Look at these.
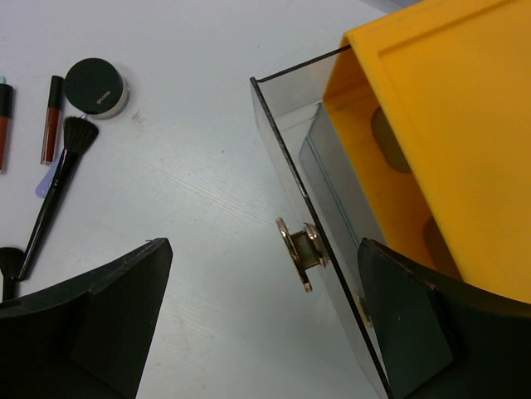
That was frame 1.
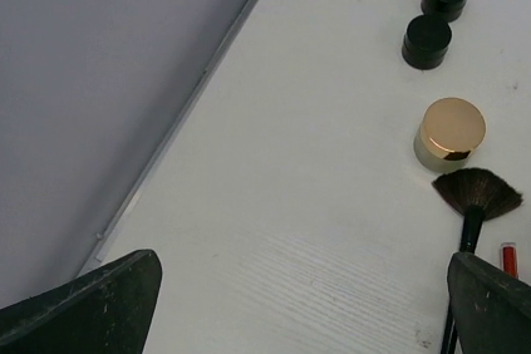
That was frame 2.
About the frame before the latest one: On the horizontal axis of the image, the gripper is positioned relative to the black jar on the right.
